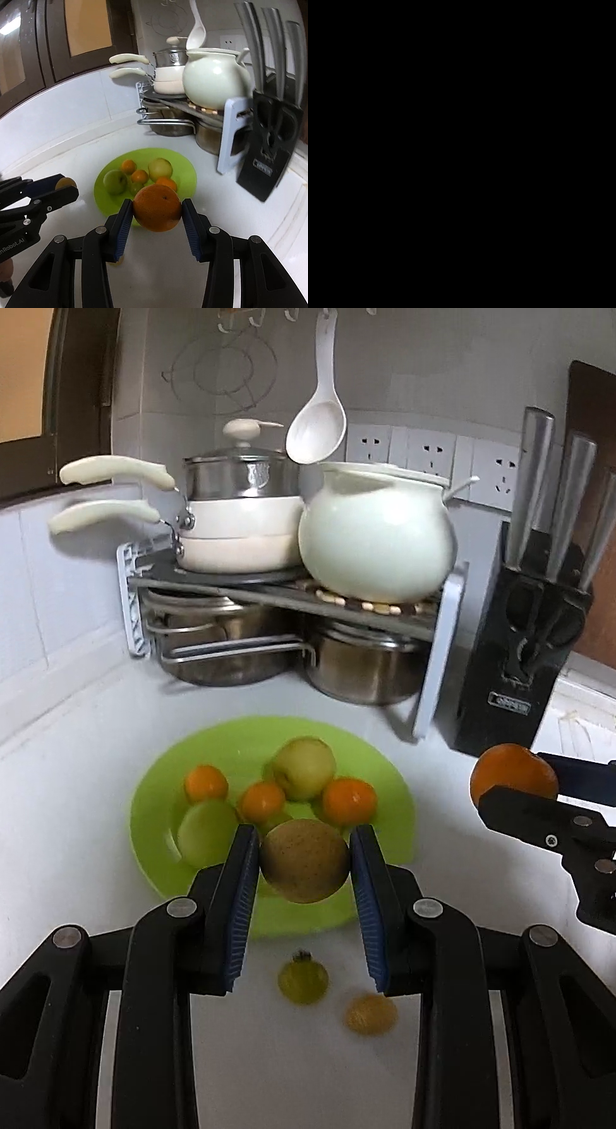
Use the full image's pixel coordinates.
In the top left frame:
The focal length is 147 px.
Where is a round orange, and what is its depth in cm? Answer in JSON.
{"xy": [157, 207], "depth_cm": 10.5}
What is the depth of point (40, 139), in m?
0.42
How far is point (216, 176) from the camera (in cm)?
30.8
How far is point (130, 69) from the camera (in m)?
0.40
